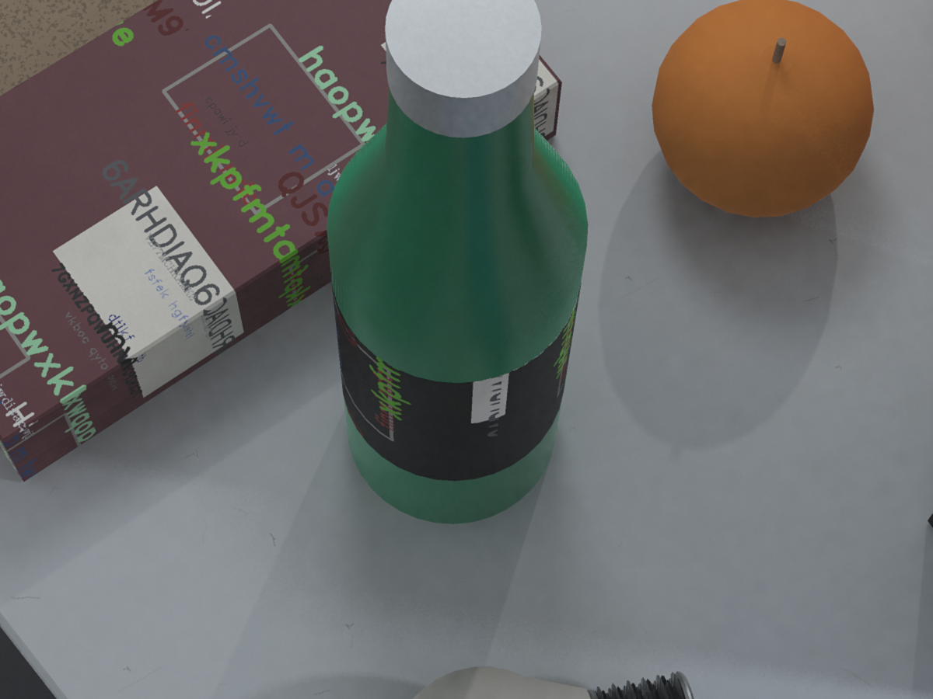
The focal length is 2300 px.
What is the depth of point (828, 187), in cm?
65.1
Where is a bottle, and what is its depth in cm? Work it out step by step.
Pixel: (456, 267)
Endpoints: (330, 262), (583, 262)
Apparent span = 583 − 330 = 253 px
Real span ≈ 5.8 cm
Distance from the camera = focal length × real span / apparent span = 2300 × 5.8 / 253 = 52.7 cm
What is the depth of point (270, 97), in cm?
65.3
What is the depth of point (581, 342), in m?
0.666
